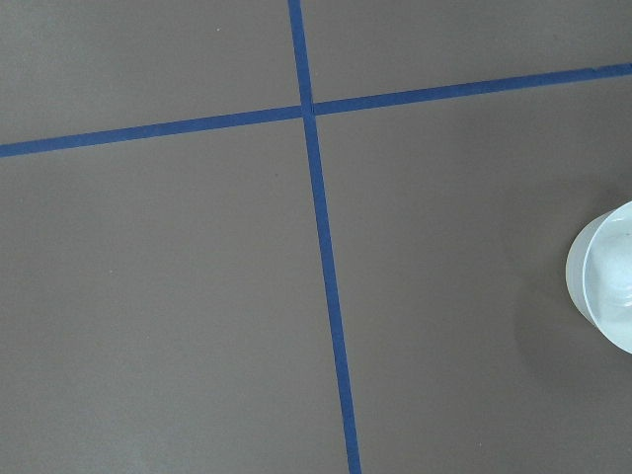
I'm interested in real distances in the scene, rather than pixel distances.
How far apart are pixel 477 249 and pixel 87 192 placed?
0.322 m

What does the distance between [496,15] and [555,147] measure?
0.117 meters

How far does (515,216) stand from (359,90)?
0.164 metres

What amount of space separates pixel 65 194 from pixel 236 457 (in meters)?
0.258

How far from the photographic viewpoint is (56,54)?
0.368 meters

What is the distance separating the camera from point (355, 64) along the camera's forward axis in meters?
0.371

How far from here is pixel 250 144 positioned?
372 millimetres

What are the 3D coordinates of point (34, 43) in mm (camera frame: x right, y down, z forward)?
(-227, -157, 367)

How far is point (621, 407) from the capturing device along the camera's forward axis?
38.0cm

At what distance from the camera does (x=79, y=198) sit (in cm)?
37.2

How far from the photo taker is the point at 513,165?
14.73 inches

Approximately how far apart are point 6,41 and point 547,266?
1.561ft

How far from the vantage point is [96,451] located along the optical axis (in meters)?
0.381

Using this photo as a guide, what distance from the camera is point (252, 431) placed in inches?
14.98

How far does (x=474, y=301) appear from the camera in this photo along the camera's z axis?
37.8cm

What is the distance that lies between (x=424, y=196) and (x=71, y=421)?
346mm

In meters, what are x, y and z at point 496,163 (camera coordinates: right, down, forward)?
(0.147, -0.062, 0.374)

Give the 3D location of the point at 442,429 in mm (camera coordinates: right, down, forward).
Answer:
(105, 158, 381)
